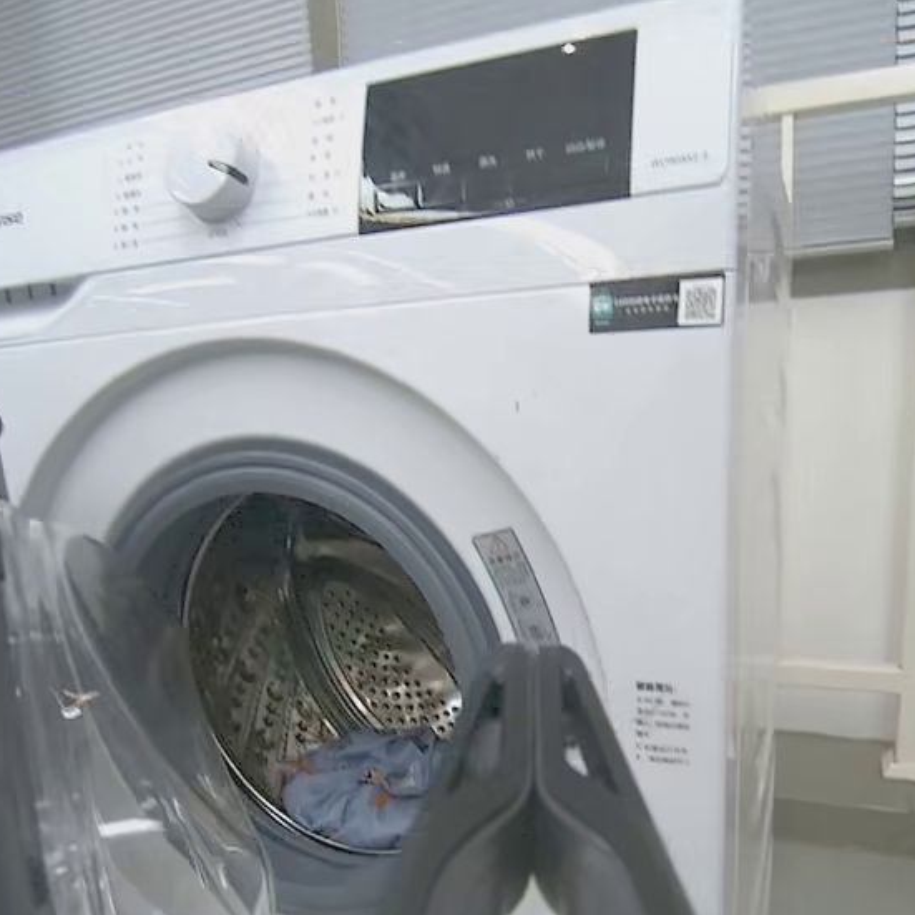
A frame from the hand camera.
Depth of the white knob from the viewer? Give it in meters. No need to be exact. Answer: 0.43 metres
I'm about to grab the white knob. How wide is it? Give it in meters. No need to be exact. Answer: 0.05 metres
